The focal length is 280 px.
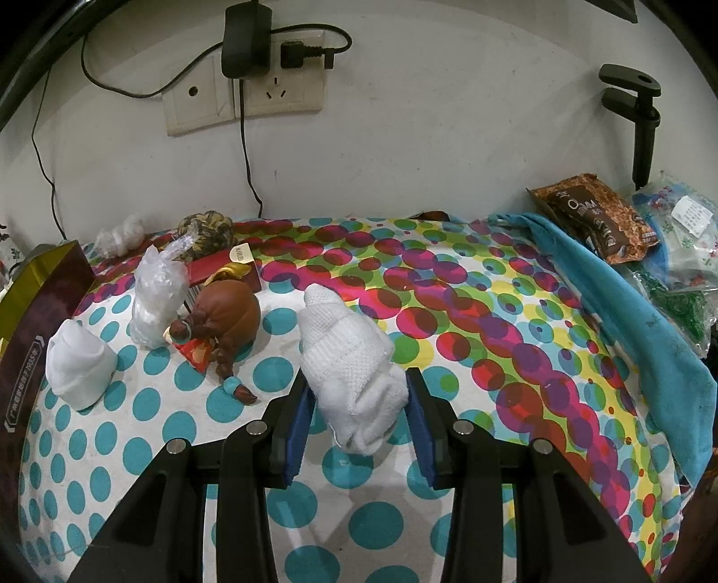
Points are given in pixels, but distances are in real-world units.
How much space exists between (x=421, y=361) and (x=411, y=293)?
0.202 feet

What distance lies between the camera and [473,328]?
0.602ft

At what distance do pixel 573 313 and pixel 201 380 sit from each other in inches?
11.74

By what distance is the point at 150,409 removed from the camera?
0.422 ft

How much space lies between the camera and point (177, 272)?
146 mm

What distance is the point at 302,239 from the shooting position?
25.8 cm

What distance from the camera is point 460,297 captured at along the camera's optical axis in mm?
205

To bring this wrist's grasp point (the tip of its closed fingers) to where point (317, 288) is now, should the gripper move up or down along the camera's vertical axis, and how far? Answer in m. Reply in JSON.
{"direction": "up", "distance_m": 0.044}

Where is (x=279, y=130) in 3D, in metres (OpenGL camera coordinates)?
(-0.078, 0.171, -0.224)

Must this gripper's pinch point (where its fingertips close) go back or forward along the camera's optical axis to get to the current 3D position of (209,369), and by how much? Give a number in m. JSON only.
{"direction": "forward", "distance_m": 0.025}

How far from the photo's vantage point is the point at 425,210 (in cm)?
29.4

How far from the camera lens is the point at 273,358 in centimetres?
16.3

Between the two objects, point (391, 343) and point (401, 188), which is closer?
point (391, 343)

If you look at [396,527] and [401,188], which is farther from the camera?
[401,188]

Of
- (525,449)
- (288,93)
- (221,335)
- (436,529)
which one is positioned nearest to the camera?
(525,449)

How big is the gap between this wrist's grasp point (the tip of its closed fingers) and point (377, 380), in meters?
0.036

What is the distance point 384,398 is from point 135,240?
331 mm

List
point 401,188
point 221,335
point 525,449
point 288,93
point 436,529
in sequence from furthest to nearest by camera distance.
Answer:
point 401,188 > point 288,93 > point 221,335 > point 436,529 > point 525,449

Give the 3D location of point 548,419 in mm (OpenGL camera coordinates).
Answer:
(117, -71, -130)

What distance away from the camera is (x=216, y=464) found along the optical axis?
64mm

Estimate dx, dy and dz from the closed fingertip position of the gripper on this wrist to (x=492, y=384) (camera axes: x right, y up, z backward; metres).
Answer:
(0.082, -0.013, -0.022)

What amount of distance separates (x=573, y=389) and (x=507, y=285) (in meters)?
0.108

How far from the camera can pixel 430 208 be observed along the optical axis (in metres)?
0.293

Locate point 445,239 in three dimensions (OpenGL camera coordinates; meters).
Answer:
(0.088, 0.067, -0.266)

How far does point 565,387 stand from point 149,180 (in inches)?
17.97

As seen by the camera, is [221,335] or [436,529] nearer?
[436,529]

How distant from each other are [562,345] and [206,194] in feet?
1.248
